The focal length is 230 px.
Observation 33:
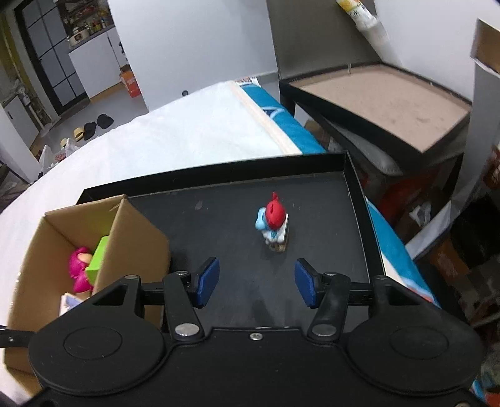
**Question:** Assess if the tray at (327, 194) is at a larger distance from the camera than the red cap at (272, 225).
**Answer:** yes

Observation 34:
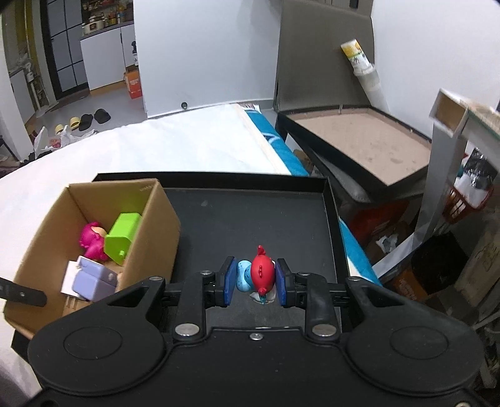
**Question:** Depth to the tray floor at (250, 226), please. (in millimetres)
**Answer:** It's 331 millimetres away.

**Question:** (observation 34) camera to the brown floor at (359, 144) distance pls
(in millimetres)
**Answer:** Its depth is about 537 millimetres.

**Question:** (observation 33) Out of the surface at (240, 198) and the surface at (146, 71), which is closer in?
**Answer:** That's the surface at (240, 198).

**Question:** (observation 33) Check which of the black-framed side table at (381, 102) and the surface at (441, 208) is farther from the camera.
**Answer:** I think the surface at (441, 208).

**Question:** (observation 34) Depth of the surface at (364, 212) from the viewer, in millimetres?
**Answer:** 538 millimetres from the camera.

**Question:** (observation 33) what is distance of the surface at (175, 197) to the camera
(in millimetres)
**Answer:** The surface at (175, 197) sits about 313 millimetres away.

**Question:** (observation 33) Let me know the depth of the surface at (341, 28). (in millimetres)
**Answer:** Looks like 514 millimetres.

